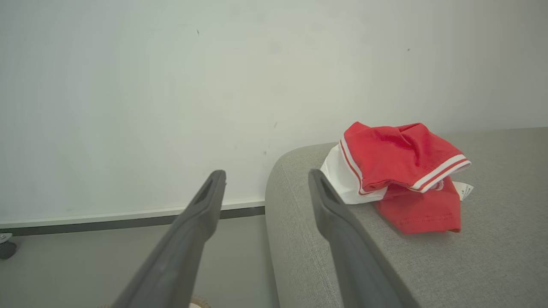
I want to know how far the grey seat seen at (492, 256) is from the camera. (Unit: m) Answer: 0.217 m.
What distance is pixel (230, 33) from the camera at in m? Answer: 0.499 m.
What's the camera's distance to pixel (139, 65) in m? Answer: 0.505 m.
